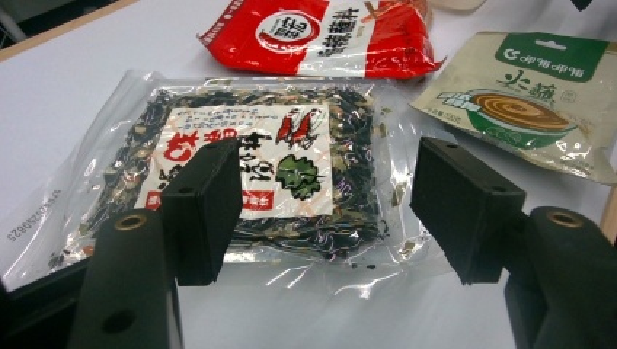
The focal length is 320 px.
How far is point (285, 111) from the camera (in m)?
0.234
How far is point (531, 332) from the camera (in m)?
0.061
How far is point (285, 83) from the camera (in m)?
0.261
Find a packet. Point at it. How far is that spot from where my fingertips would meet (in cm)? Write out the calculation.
Where the fingertips would meet: at (322, 160), depth ≈ 10.8 cm
Packet: at (316, 38), depth ≈ 30.9 cm
Forward = object depth - fingertip depth = 30.9 - 10.8 = 20.1 cm
Right of the fingertips ≈ 0.3 cm
Down from the fingertips ≈ -12.9 cm
Distance = √(forward² + right² + down²) = √(20.1² + 0.3² + (-12.9)²) = 23.9 cm
